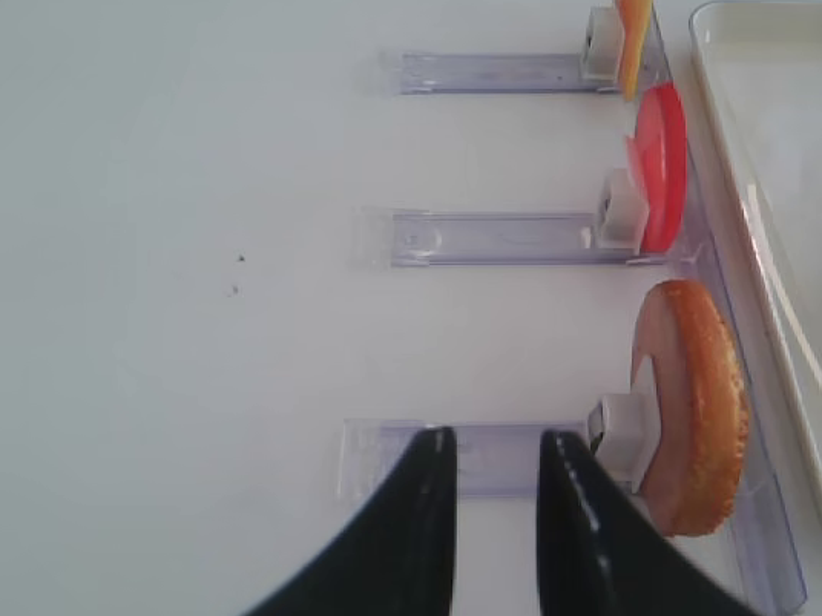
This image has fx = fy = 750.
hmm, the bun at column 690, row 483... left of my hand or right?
That's right.
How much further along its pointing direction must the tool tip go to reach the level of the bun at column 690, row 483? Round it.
That'd be 0.09 m.
